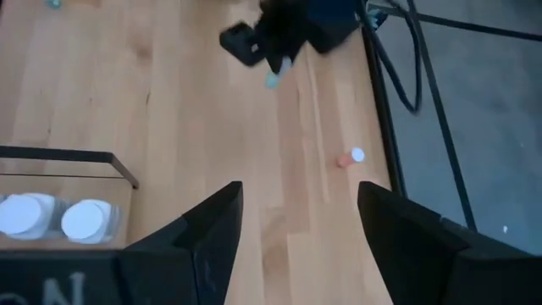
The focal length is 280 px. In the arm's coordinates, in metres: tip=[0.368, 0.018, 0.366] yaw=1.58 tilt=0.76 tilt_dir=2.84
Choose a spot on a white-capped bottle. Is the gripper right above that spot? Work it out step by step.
White-capped bottle: at (91, 219)
Where the gripper would land: (212, 238)
Error right in the image ~ -0.144 m
Error up in the image ~ 0.012 m
Image right, in the arm's axes = (cos(yaw), sin(yaw)) = (cos(1.58), sin(1.58)) = (-0.009, 1.000)
Image up, in the arm's axes = (-sin(yaw), cos(yaw)) = (-1.000, -0.009)
Move = error right * image right + error up * image up = -0.144 * (-0.009, 1.000) + 0.012 * (-1.000, -0.009) = (-0.011, -0.144) m
New position = tip + move = (0.368, 0.018) + (-0.011, -0.144) = (0.357, -0.126) m
Length of the move = sqrt((-0.011)**2 + (-0.144)**2) = 0.144 m
Lined up (within 0.02 m)? 0.144 >= 0.02, so no
